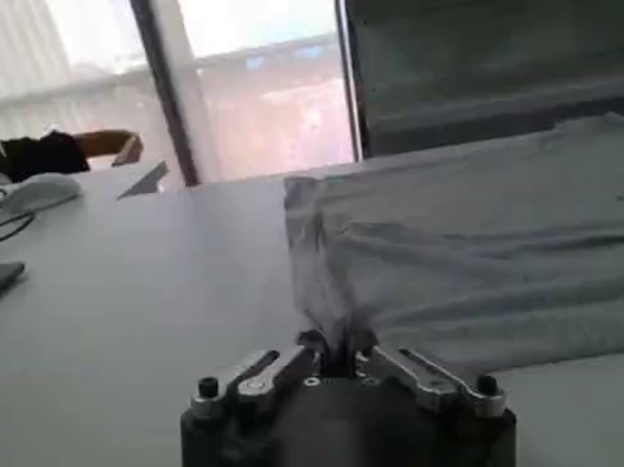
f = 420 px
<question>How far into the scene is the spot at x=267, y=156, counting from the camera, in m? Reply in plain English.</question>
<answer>I'd estimate 1.72 metres.</answer>
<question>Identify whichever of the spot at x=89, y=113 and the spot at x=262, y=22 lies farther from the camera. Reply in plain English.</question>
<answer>The more distant is the spot at x=89, y=113.</answer>
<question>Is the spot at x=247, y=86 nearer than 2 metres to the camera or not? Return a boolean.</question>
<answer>true</answer>
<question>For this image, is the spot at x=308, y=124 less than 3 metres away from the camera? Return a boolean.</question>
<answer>true</answer>
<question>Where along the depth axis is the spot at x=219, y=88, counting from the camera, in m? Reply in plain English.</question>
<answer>Roughly 1.61 metres.</answer>
